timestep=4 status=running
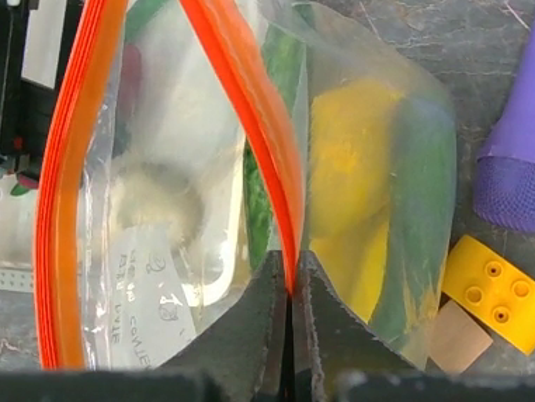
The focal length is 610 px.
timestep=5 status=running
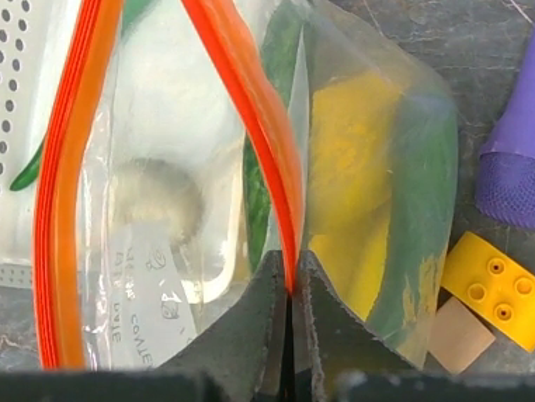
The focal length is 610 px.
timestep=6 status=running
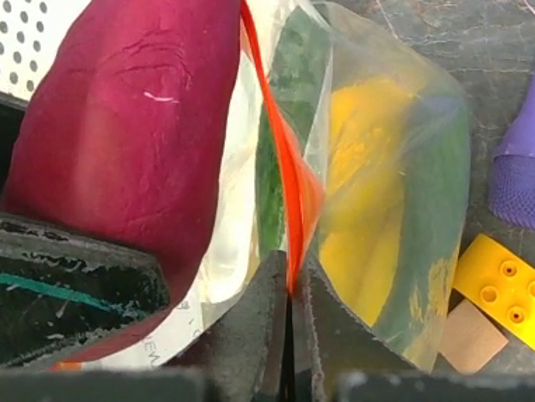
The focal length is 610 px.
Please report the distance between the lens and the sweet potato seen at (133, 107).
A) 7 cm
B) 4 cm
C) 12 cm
C) 12 cm
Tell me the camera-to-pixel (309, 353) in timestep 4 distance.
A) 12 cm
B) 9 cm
B) 9 cm
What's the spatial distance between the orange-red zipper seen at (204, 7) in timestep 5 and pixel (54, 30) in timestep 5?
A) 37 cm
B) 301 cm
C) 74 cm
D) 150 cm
A) 37 cm
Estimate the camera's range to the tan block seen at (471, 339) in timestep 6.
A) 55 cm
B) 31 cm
B) 31 cm
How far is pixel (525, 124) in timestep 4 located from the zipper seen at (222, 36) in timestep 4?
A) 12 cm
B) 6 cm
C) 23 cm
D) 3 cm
C) 23 cm
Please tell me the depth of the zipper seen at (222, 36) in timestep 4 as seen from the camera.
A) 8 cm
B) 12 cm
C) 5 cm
B) 12 cm
